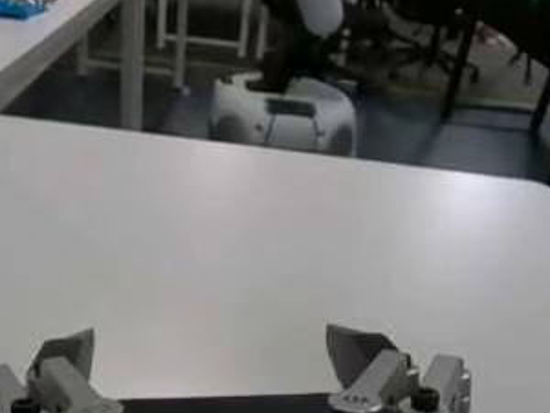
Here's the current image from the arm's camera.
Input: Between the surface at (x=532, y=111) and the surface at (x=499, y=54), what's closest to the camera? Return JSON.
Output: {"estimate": "surface at (x=532, y=111)"}
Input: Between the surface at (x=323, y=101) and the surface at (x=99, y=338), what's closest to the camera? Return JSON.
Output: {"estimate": "surface at (x=99, y=338)"}
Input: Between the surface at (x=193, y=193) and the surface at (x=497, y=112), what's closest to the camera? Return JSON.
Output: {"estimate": "surface at (x=193, y=193)"}
